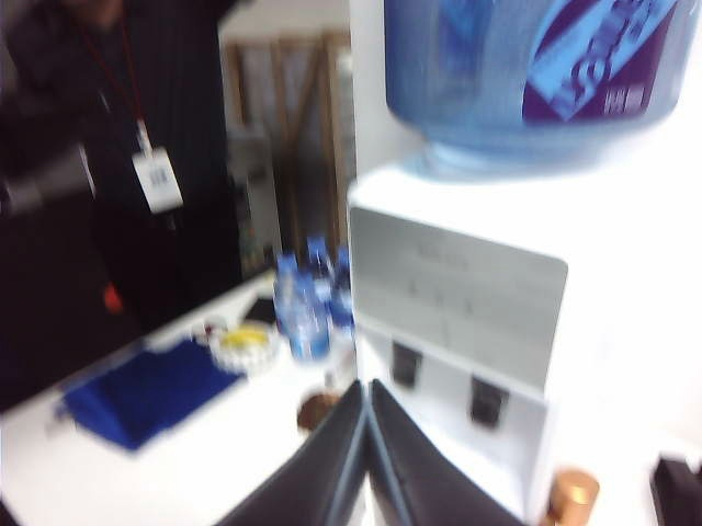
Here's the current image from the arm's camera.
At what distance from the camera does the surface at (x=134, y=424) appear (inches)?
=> 28.0
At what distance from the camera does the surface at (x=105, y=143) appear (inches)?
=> 39.5
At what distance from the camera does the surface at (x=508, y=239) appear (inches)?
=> 16.0
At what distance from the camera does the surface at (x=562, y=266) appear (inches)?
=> 15.2
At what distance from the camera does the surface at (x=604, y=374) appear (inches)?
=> 25.9
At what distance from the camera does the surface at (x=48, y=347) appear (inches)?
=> 81.2
